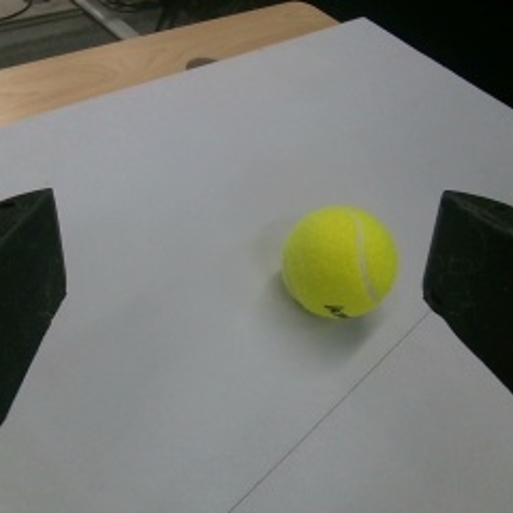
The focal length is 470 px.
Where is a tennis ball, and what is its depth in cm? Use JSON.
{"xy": [340, 257], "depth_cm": 24.7}
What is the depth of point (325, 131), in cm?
41.8
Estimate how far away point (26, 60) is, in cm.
157.5
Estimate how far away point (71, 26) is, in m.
1.769
